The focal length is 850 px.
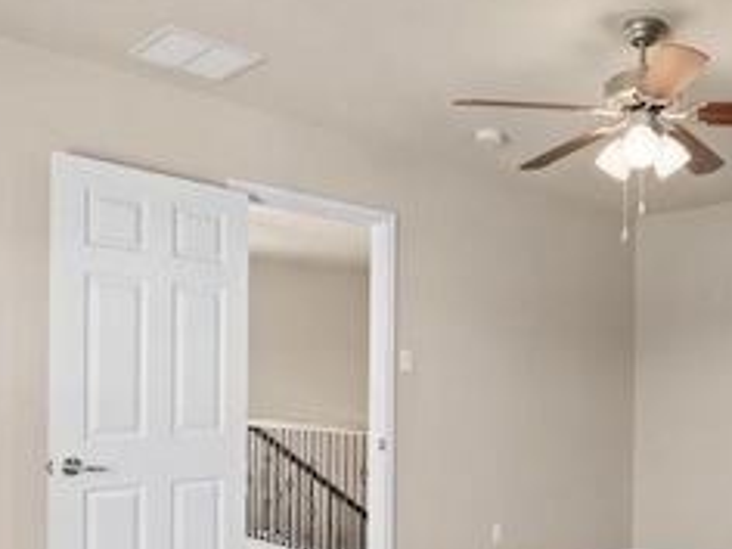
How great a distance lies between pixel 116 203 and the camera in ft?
12.1

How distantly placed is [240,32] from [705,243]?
3.56 metres

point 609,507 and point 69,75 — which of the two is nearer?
point 69,75

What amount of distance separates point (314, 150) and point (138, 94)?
2.81 feet

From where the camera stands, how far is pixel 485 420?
493 centimetres

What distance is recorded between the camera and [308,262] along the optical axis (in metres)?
9.29

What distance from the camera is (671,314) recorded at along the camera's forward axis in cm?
570

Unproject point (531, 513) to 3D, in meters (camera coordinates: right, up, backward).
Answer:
(1.04, -1.49, -5.07)

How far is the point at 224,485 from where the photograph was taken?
3.82 m

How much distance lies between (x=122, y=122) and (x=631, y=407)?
3778mm

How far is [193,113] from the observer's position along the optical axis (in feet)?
13.3

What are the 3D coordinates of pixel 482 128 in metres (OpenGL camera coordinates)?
(0.60, 0.69, -4.23)

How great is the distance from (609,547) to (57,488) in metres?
3.64

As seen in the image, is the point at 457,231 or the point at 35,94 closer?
the point at 35,94

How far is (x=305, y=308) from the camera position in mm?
9490

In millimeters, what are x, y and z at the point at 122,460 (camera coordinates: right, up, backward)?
(-920, -758, -3570)

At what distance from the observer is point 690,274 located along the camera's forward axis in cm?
563

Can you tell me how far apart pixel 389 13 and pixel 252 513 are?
540cm

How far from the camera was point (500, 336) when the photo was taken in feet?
16.6

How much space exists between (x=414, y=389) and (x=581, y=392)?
1.44 metres
